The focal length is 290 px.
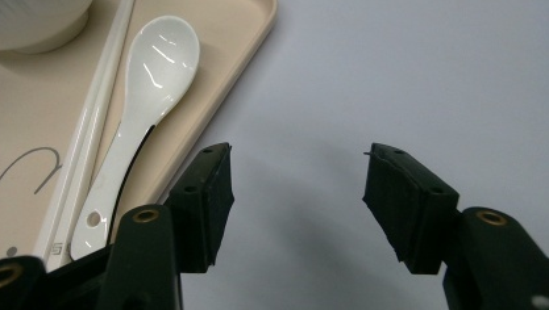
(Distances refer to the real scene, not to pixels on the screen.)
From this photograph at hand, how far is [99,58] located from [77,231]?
116mm

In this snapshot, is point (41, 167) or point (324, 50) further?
point (324, 50)

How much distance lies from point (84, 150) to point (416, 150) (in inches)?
6.84

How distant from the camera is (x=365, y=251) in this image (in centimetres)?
12.7

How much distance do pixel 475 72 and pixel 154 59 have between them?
0.189 meters

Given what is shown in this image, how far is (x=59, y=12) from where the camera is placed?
6.23 inches

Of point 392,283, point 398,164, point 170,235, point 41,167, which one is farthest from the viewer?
point 41,167

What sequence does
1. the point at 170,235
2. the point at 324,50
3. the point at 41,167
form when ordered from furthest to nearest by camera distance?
the point at 324,50 → the point at 41,167 → the point at 170,235

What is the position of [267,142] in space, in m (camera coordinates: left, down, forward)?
(0.003, -0.007, 0.154)

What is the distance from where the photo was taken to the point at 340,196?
5.48 inches

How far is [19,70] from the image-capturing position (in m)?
0.182

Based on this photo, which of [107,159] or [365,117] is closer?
[107,159]

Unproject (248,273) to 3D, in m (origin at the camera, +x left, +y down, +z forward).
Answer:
(0.011, 0.052, 0.125)

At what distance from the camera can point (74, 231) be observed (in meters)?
0.127

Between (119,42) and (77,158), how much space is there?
0.083m

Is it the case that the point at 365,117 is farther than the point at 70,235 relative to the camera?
Yes

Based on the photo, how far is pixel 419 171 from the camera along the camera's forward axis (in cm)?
8.0

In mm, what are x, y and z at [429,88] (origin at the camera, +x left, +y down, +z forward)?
(-91, -39, 166)

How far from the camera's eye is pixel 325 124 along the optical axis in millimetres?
158

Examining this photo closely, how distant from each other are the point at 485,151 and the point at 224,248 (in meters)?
0.141

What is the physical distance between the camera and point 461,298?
6.2 cm

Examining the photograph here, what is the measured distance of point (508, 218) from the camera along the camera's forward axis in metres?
0.066

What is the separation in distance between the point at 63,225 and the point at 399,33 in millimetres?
219
